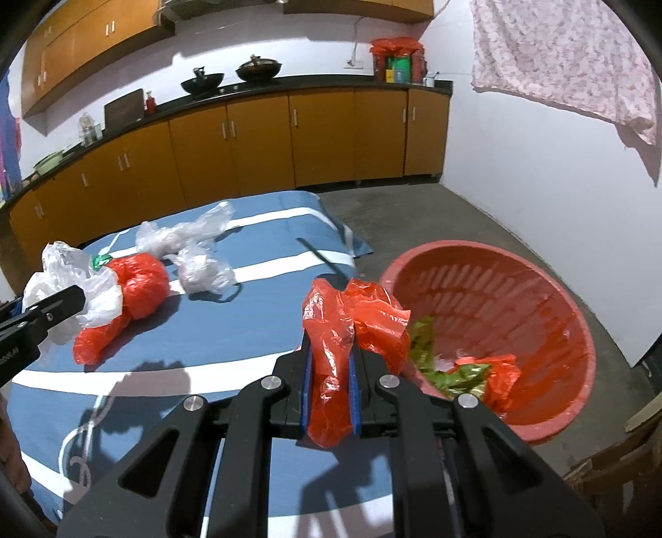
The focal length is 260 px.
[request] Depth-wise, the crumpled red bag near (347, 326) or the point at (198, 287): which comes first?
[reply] crumpled red bag near (347, 326)
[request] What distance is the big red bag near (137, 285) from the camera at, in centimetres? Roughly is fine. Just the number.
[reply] 20
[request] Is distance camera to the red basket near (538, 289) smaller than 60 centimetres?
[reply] Yes
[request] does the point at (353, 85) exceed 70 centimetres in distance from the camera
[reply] Yes
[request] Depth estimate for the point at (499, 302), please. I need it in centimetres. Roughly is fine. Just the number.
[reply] 33
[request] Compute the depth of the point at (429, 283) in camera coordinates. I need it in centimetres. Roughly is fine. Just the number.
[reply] 34
